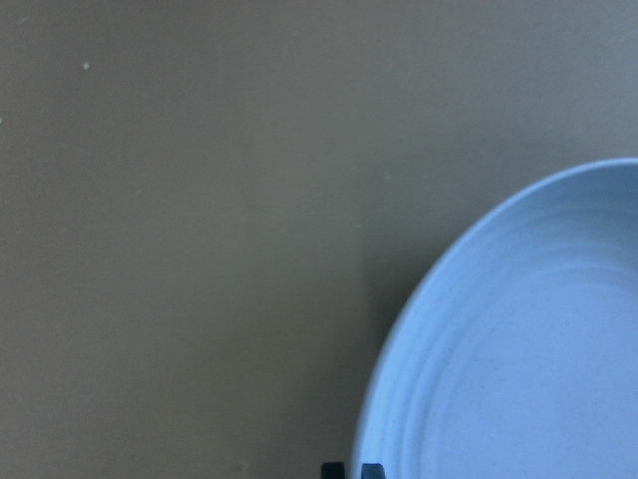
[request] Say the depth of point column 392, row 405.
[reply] 17.0 centimeters
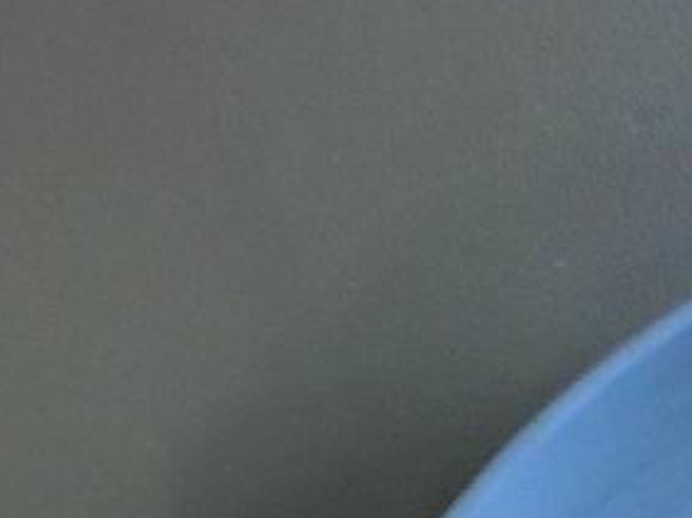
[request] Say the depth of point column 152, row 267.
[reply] 16.5 centimeters
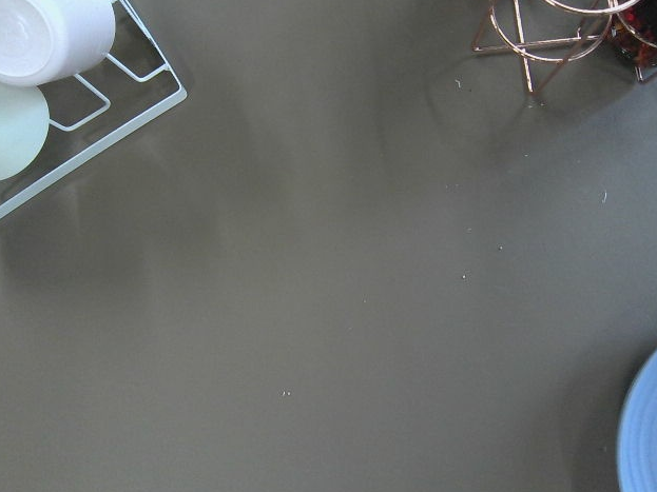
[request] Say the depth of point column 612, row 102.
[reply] 39.4 centimeters
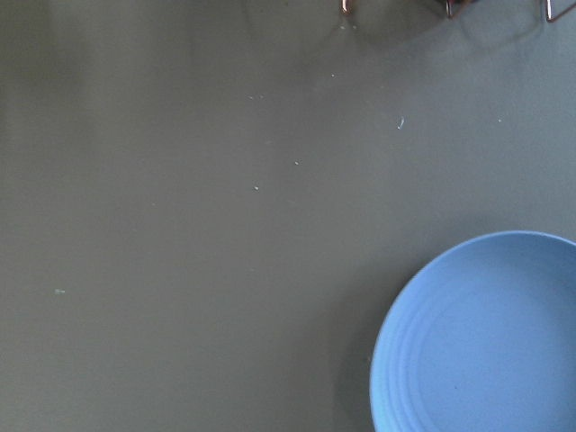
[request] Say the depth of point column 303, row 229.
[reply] 32.9 centimeters
